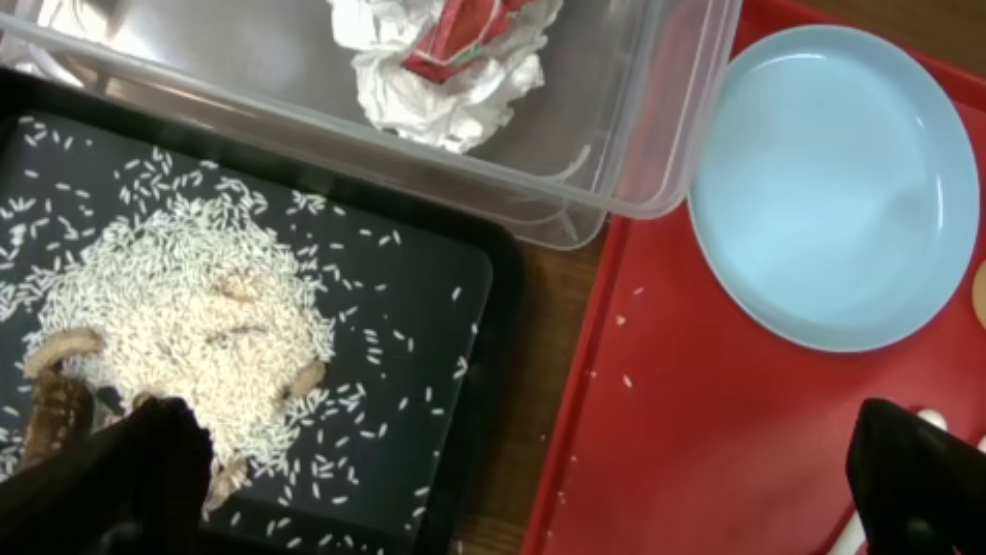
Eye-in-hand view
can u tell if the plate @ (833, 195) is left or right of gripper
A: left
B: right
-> B
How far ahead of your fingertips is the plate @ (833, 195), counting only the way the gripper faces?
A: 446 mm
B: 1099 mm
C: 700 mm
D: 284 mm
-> D
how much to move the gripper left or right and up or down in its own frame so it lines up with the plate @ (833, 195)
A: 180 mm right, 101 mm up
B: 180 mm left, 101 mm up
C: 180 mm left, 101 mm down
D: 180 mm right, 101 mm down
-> D
